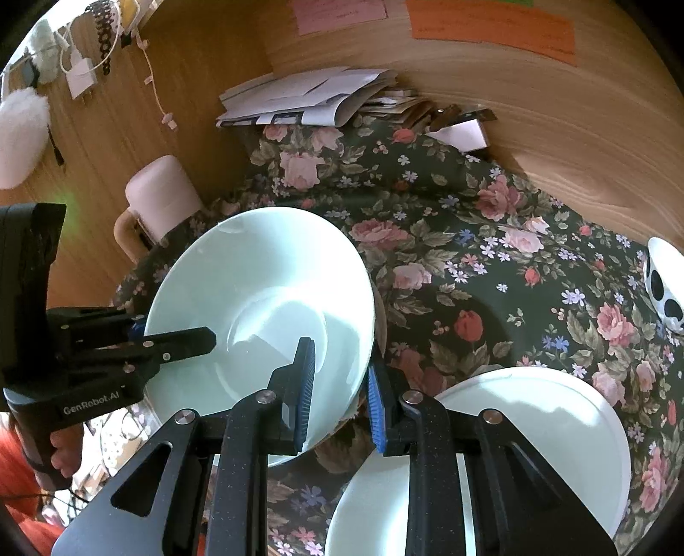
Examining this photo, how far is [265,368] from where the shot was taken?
15.9cm

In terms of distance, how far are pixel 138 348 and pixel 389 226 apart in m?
0.247

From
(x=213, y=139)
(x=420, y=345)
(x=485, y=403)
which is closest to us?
(x=485, y=403)

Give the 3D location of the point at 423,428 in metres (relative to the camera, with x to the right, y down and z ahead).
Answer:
(0.024, 0.040, 0.063)

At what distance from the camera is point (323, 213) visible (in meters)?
0.302

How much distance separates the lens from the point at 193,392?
140 mm

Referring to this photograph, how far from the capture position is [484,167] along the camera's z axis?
224 mm

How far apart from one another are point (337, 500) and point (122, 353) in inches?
5.58

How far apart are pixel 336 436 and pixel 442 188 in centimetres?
24.7

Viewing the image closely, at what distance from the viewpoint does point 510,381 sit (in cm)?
11.9

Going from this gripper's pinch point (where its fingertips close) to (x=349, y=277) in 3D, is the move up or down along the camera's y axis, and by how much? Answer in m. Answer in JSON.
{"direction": "up", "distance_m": 0.040}

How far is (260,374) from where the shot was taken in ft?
0.515

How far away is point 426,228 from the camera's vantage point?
0.845ft

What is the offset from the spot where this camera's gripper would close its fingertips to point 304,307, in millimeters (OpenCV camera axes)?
(-21, -22, 40)

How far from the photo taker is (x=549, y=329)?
157mm

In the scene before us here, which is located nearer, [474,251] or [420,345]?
[420,345]

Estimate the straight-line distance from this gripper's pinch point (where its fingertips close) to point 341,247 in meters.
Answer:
0.055

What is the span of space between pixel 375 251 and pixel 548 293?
6.71 inches

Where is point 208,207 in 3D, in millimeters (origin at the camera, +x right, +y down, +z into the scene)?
(-158, -96, 296)

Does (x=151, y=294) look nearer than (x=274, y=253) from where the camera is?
No

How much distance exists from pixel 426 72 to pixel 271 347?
0.352 metres

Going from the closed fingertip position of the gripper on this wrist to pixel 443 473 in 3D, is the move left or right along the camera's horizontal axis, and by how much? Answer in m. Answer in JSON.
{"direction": "right", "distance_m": 0.024}

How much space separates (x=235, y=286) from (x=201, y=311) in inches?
1.18

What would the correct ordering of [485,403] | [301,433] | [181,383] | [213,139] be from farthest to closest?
1. [213,139]
2. [181,383]
3. [485,403]
4. [301,433]

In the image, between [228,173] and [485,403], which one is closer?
[485,403]

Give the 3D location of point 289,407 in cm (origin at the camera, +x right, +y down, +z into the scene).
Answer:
(-1.4, 3.8, 7.4)

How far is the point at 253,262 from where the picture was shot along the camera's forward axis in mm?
173
